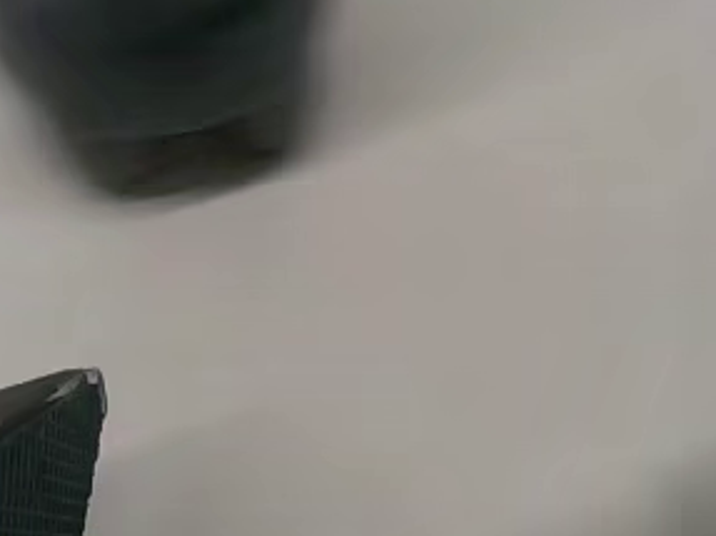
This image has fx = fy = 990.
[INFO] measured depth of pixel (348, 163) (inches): 5.6
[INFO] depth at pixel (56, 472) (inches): 3.4
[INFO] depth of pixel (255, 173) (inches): 5.6
